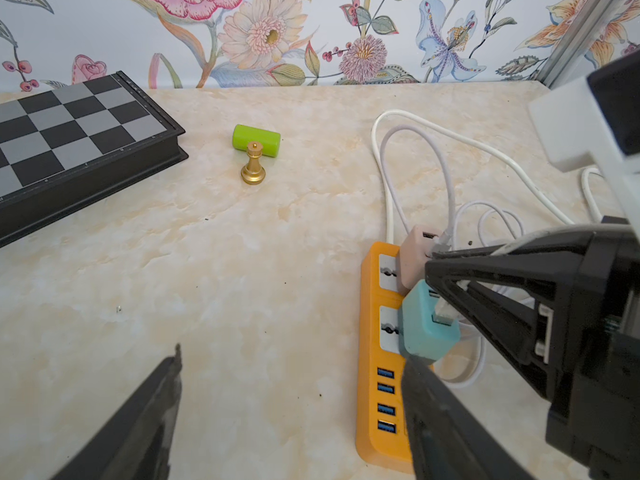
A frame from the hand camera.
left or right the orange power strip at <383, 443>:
Right.
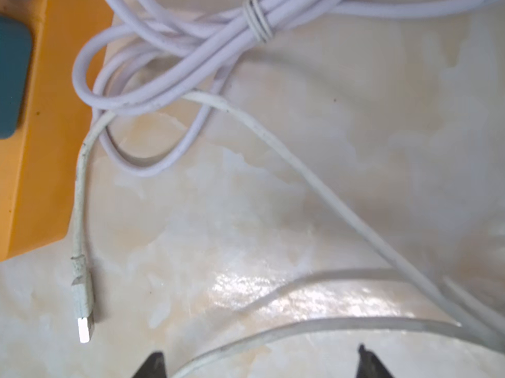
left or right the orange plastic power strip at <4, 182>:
Left.
